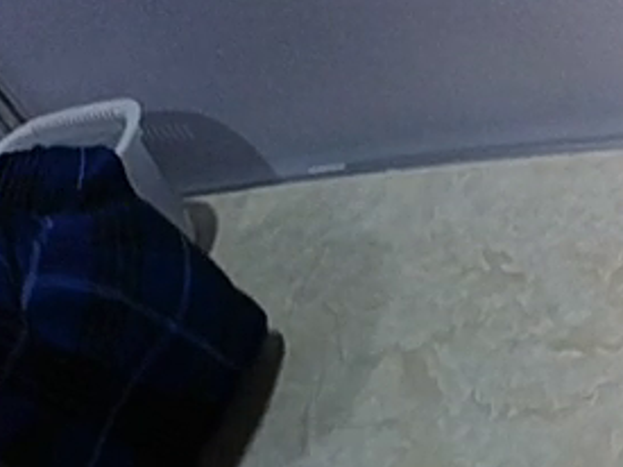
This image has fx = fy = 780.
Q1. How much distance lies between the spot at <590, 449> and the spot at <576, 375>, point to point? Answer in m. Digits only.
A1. 0.054

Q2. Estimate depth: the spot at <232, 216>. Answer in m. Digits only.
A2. 0.773

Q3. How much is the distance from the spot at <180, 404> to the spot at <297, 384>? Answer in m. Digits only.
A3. 0.090

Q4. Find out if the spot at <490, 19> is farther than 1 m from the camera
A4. Nope

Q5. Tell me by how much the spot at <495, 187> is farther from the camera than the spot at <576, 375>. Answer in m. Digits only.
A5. 0.166

